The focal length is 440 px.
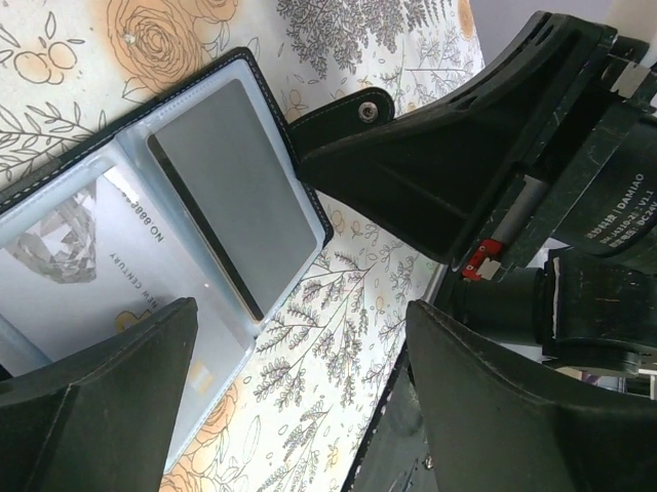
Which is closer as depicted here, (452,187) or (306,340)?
(452,187)

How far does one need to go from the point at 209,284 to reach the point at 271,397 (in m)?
0.069

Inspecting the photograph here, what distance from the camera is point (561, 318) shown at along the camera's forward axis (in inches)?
11.93

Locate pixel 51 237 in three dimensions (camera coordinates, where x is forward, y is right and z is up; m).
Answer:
(0.122, -0.079, 0.003)

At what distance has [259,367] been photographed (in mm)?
197

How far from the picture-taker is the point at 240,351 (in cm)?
17.8

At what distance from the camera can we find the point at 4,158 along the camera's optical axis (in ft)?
0.391

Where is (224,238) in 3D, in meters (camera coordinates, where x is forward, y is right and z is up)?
(0.170, -0.041, 0.003)

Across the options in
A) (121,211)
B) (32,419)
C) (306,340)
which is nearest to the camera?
(32,419)

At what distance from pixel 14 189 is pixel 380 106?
0.481 feet

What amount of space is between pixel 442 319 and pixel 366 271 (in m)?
0.153

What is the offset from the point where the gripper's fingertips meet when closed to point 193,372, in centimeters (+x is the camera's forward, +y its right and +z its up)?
(0.8, -4.0, -2.6)

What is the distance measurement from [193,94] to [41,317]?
0.094 m

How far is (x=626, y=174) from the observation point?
0.164 meters

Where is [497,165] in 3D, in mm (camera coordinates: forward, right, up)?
(174, 65, 31)

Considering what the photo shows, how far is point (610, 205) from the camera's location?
6.59 inches

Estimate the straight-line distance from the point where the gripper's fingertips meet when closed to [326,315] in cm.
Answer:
9.2

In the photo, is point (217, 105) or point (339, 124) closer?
point (217, 105)

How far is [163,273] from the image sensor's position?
14.9 cm

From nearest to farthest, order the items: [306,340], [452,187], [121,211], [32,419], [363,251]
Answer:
[32,419] → [121,211] → [452,187] → [306,340] → [363,251]

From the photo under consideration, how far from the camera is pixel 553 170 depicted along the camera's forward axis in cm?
16.6

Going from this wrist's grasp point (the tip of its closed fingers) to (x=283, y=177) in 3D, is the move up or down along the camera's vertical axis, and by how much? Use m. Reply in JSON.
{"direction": "up", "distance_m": 0.051}

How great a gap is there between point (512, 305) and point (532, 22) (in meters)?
0.209

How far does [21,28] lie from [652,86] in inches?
7.38

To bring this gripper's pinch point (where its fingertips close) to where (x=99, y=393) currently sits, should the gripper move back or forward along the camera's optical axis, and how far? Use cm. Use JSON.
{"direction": "back", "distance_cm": 7.2}

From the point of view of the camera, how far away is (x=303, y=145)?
0.692 feet

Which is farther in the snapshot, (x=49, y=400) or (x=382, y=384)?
(x=382, y=384)
